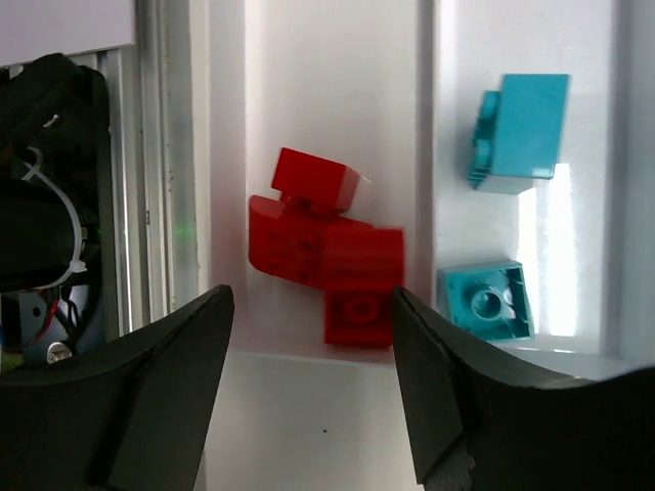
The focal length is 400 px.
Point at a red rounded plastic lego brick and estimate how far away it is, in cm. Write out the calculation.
Location: (319, 184)
Edge pixels: (275, 173), (353, 196)
Size in the image = √((353 − 275)² + (196 − 173)²) = 81 px
True size ≈ 3.8 cm
Depth = focal length × true size ÷ size in the image = 400 × 3.8 ÷ 81 = 18.8 cm
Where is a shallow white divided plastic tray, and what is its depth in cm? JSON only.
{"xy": [372, 86], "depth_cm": 19.6}
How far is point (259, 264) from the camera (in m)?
0.184
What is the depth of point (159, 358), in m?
0.087
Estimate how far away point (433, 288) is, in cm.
18.5
